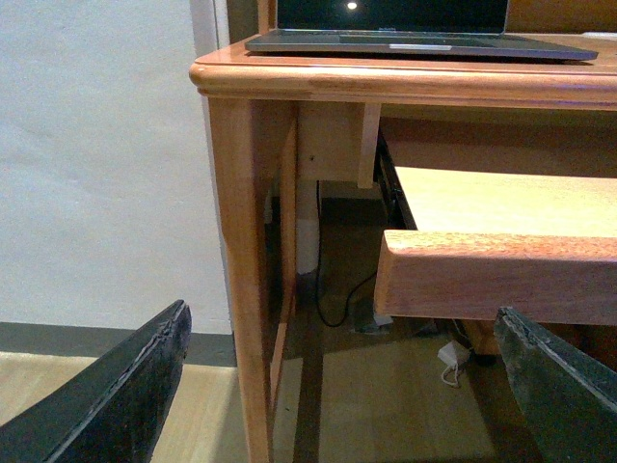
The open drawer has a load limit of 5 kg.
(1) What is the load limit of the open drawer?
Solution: The open drawer's load limit is 5 kg.
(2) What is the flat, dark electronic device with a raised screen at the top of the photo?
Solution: A laptop
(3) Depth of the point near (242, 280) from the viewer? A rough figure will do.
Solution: ~430 mm
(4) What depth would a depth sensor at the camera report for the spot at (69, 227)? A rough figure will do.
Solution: ~741 mm
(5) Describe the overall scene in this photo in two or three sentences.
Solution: A wooden desk stands against a pale wall, with a drawer pulled open on its right side and a dark laptop on top. Cables can be seen in the shadowy space beneath it. Two dark mesh-textured gripper fingers reach in from the lower corners.
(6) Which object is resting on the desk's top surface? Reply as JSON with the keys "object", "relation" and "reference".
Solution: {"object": "laptop", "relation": "on", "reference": "desk"}
